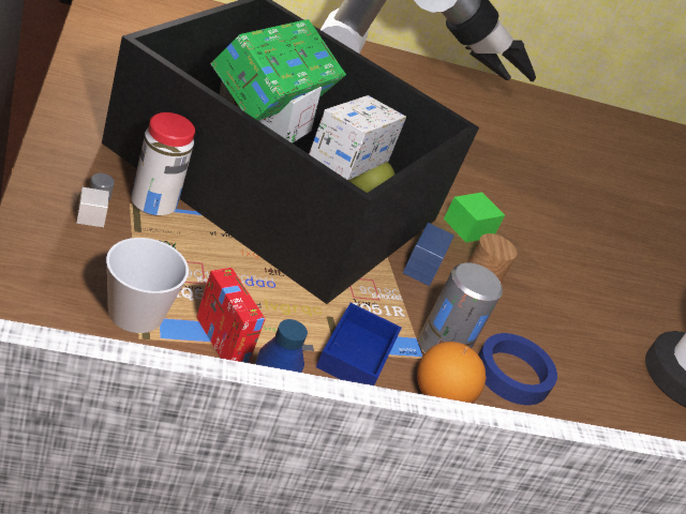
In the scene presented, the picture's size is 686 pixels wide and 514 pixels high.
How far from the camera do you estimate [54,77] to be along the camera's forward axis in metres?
1.434

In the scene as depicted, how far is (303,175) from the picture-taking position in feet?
3.844

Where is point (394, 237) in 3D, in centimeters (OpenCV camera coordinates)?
(7.1, -2.7, 132.3)

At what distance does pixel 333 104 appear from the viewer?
1464mm

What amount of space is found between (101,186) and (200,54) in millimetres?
289

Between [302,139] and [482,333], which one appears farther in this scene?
[302,139]

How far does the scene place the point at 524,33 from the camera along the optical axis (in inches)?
73.68

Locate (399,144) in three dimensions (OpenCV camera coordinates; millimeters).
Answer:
(83, -167, 1429)

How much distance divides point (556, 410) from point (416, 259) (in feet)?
0.890

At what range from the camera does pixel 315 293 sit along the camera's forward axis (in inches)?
48.75

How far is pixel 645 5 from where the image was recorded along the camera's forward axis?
6.066 feet

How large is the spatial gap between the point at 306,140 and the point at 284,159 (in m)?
0.339

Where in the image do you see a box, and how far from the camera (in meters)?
[428, 254], 1.305 meters

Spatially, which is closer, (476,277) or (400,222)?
(476,277)

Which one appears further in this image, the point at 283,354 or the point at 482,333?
the point at 482,333

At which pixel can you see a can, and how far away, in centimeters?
(462,306), 115.5 centimeters

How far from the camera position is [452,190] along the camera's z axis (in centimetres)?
154.3

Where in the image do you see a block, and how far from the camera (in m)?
(92, 207), 1.191 m

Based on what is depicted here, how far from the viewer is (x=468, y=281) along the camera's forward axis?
1.158 meters

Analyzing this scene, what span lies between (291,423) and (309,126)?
734mm
